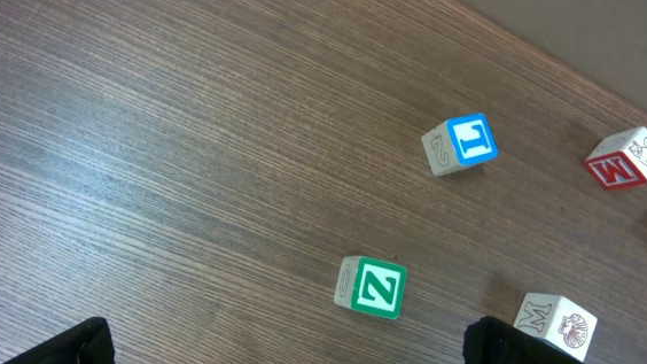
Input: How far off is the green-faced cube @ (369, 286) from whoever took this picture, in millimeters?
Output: I'd say 208 mm.
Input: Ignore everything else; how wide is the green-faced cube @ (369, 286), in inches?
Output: I'd say 1.5 in.
